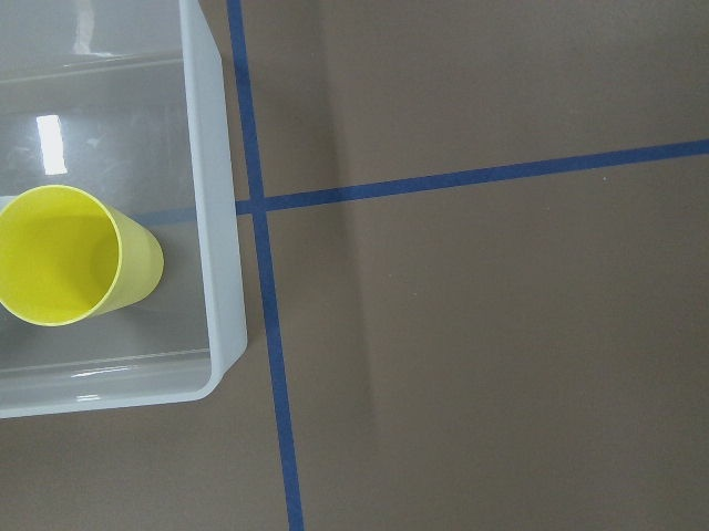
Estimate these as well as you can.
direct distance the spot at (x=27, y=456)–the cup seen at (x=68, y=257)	14.5 cm
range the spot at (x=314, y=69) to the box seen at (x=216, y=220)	14.1 cm
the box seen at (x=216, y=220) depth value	29.3 cm
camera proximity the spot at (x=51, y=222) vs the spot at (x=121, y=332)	the spot at (x=51, y=222)
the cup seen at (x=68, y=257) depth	33.0 cm
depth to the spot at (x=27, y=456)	35.3 cm
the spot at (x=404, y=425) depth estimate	34.9 cm
